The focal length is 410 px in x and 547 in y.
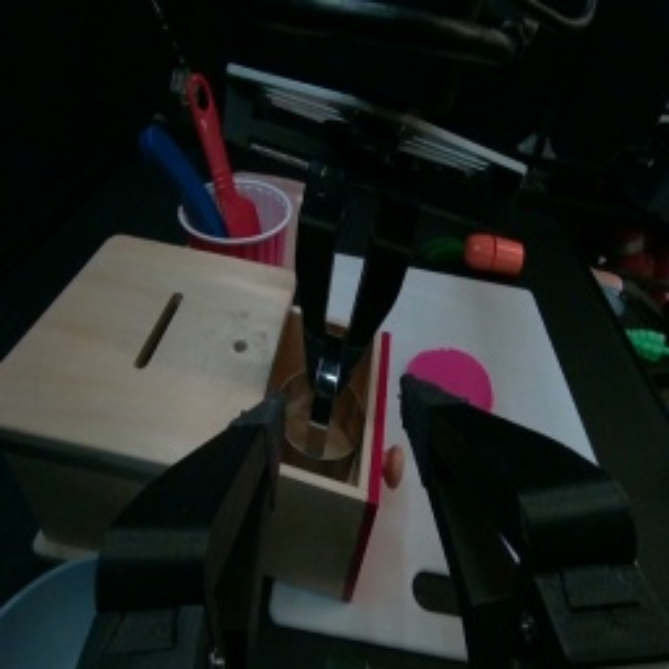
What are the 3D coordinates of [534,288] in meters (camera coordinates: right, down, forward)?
(0.240, -0.047, 0.494)

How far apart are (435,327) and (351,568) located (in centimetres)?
23.6

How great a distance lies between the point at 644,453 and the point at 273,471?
0.374 meters

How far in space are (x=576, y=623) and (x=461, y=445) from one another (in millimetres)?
37

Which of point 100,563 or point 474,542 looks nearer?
point 100,563

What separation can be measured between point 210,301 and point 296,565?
137 mm

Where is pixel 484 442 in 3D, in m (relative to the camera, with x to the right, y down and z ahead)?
(0.034, 0.018, 0.094)

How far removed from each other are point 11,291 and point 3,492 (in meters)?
0.195

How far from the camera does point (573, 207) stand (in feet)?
2.056

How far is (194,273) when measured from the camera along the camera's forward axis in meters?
0.287

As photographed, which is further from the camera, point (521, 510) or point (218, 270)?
point (218, 270)

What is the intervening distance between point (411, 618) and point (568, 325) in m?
0.327

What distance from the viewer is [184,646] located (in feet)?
0.216

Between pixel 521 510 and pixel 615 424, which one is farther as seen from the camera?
pixel 615 424

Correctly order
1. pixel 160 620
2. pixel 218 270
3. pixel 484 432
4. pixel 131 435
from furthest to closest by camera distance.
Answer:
pixel 218 270 > pixel 131 435 > pixel 484 432 > pixel 160 620

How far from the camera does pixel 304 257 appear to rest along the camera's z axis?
0.198 m

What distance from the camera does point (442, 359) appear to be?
15.12 inches

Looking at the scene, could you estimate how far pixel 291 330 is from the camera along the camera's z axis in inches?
11.28

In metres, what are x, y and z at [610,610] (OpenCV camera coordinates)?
(0.045, 0.034, 0.067)

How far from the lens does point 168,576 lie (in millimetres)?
69

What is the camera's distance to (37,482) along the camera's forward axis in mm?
225

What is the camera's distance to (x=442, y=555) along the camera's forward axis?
28.3cm

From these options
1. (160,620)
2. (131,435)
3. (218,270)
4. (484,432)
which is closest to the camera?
(160,620)
